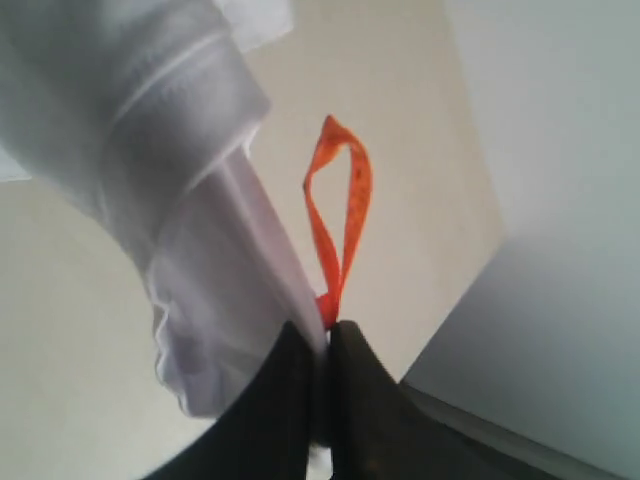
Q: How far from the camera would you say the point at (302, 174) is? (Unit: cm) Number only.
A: 42.8
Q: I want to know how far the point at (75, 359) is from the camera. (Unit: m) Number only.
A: 0.336
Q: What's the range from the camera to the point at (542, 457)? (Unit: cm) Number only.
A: 110.6
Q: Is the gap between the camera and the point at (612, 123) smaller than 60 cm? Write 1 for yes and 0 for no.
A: 1
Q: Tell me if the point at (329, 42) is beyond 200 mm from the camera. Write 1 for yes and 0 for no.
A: 1
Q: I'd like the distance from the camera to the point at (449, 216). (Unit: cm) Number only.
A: 57.8
